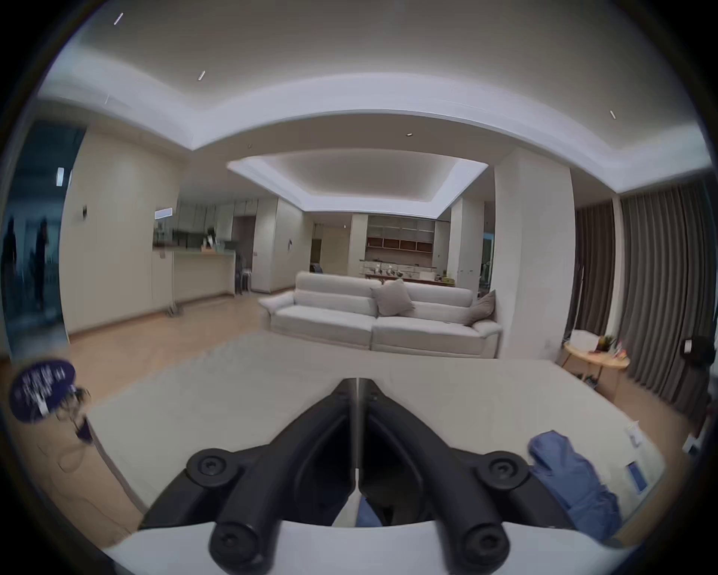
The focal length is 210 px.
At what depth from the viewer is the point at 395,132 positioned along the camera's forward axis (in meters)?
1.818

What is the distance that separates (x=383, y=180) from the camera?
13.098 ft

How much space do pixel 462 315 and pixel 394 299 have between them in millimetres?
858

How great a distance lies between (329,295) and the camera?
2714 millimetres

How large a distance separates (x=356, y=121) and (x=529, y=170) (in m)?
1.821

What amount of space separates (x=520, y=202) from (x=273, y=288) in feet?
17.094

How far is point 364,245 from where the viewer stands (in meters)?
5.756

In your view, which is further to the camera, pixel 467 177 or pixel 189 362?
pixel 467 177

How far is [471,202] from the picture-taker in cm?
343.1

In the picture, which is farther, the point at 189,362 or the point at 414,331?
the point at 414,331

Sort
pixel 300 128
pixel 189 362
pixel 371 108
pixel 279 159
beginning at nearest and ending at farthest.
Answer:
pixel 189 362, pixel 371 108, pixel 300 128, pixel 279 159

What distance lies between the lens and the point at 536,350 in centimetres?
164.5

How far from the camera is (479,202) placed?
11.132 ft

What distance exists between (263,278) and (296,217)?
2.098m

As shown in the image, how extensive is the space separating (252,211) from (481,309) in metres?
5.422

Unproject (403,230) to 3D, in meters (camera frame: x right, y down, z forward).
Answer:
(1.204, -1.559, 5.512)

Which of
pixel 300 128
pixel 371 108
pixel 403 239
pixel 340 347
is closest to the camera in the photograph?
pixel 340 347

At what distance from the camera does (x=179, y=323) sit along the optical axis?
219.3cm

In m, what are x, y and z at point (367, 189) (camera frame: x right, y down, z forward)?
(0.189, -2.336, 4.648)

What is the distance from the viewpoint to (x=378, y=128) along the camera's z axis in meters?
1.791

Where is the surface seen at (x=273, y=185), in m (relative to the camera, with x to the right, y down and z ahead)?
(-1.890, -2.280, 4.084)

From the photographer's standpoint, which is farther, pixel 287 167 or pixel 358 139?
pixel 287 167

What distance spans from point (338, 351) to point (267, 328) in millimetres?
1489
